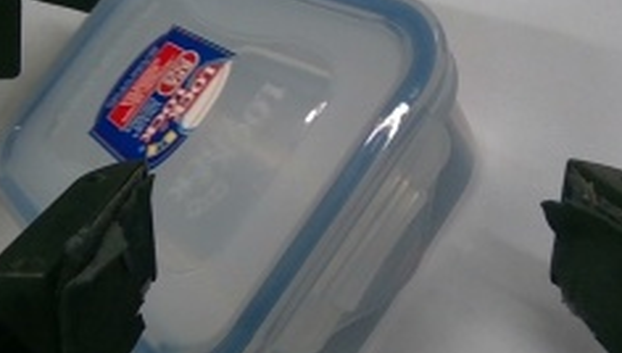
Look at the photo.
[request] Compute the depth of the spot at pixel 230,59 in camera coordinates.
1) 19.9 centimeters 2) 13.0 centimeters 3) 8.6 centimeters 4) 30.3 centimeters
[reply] 2)
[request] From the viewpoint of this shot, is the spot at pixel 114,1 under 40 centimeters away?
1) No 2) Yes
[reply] 2)
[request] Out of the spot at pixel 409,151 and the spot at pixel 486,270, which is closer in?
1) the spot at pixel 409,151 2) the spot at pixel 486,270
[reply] 1)
